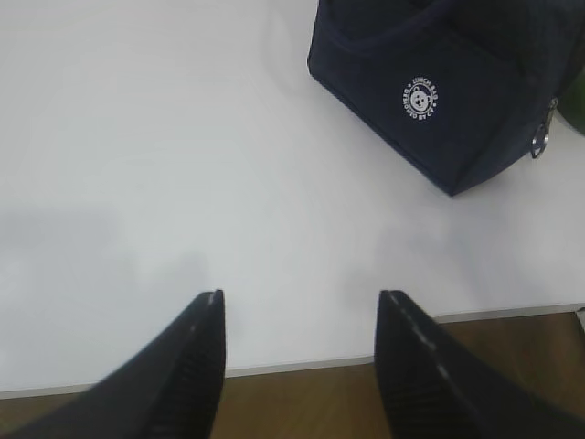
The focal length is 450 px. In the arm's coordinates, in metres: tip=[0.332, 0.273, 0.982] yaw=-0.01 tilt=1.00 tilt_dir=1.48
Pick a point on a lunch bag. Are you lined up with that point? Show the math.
Lunch bag: pixel (457, 88)
Where the gripper would land if lowered vertically: below the picture
Gap right in the picture ≈ 0.116 m
Gap up in the picture ≈ 0.205 m
Picture right, in the arm's axes = (cos(yaw), sin(yaw)) = (cos(-0.01), sin(-0.01)) = (1.000, -0.010)
Picture up, in the arm's axes = (-sin(yaw), cos(yaw)) = (0.010, 1.000)
Move = gap right * picture right + gap up * picture up = 0.116 * (1.000, -0.010) + 0.205 * (0.010, 1.000) = (0.118, 0.204) m
Target = tip + move = (0.332, 0.273) + (0.118, 0.204) = (0.450, 0.477) m
Distance to move = sqrt(0.118^2 + 0.204^2) = 0.236 m
Lined up (within 0.02 m)? 0.236 >= 0.02, so no
